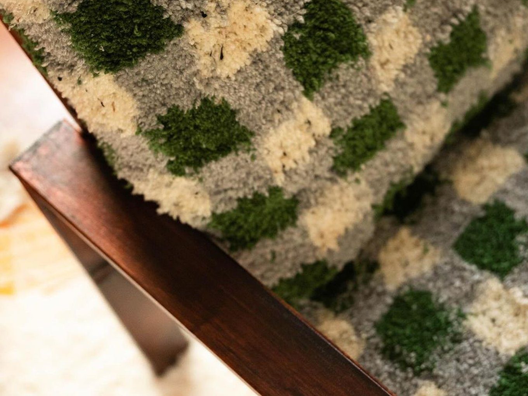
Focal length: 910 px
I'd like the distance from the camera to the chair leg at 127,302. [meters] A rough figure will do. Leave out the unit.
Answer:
0.72
